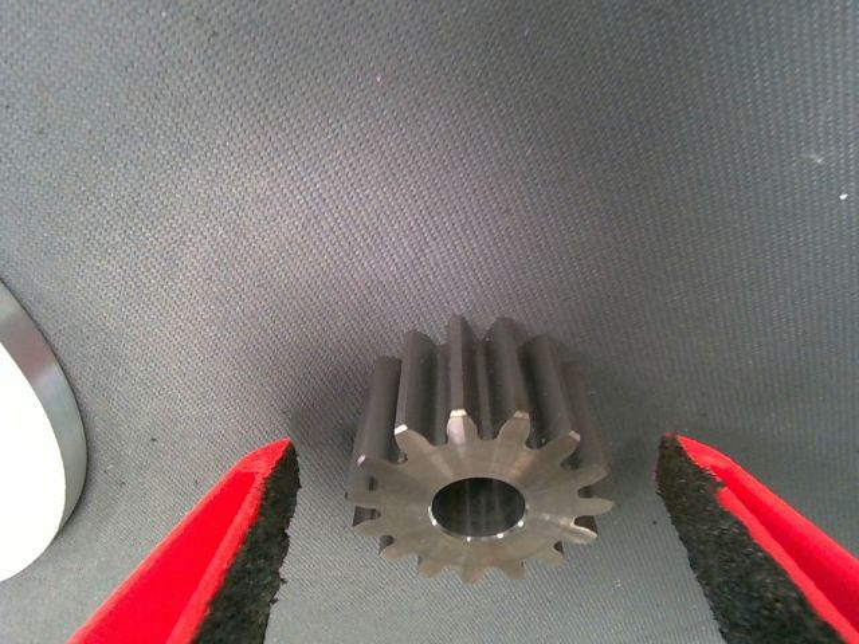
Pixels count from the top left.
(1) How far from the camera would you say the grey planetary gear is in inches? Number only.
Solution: 2.9
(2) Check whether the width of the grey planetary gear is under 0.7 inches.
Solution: no
